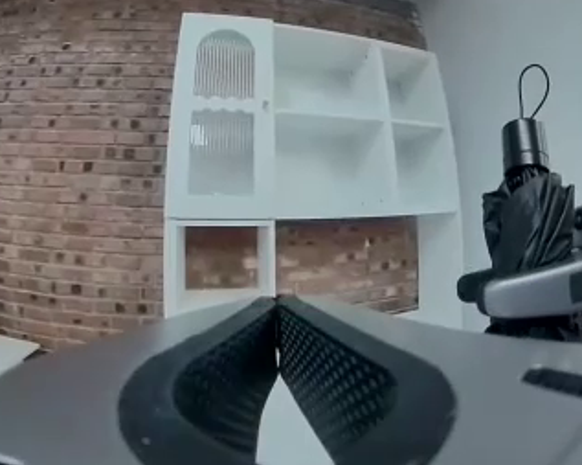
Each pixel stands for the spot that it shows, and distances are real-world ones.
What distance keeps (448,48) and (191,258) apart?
1602 millimetres

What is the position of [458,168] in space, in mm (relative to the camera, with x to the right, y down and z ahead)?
(849, -282, 1271)

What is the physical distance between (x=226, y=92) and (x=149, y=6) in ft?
2.540

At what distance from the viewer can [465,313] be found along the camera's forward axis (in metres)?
0.982

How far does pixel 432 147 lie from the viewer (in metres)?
1.014

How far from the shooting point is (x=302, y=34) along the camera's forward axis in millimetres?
782

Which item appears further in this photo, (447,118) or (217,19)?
(447,118)

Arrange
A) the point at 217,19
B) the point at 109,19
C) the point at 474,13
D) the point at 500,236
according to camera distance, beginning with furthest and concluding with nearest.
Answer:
the point at 474,13, the point at 109,19, the point at 217,19, the point at 500,236

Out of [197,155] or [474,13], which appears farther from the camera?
[474,13]

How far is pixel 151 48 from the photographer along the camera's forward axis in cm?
90.1

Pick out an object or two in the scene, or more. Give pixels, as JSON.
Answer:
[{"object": "umbrella", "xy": [527, 215]}]

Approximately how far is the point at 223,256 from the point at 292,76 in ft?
2.531

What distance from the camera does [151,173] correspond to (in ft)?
3.125

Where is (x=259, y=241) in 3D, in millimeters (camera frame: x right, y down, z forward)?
(-105, 33, 956)

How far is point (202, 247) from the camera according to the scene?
3.354ft

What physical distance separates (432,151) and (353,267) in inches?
22.67

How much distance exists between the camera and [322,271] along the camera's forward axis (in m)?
1.163

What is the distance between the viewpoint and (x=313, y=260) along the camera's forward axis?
115.0 centimetres
